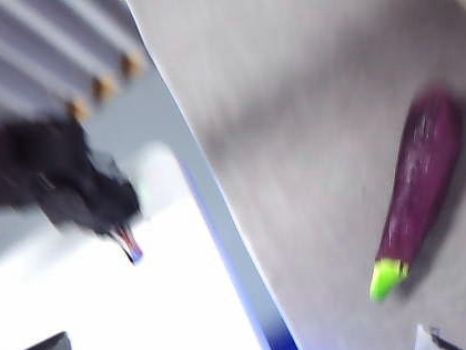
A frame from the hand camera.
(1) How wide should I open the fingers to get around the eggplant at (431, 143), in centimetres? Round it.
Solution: around 4 centimetres
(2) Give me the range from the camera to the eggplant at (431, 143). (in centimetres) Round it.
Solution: around 37 centimetres
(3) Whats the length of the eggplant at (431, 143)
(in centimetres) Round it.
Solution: around 15 centimetres
